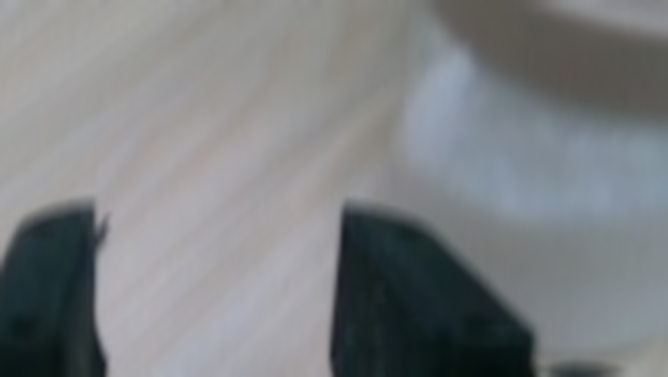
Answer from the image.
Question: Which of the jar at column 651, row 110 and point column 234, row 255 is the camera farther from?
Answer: point column 234, row 255

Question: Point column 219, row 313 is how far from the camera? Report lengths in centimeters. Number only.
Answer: 19.8

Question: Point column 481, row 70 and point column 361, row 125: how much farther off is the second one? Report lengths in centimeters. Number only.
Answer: 10.0

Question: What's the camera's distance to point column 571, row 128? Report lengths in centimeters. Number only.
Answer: 14.4

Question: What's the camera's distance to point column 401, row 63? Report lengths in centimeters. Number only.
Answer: 26.7

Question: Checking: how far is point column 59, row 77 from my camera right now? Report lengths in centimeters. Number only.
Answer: 25.7

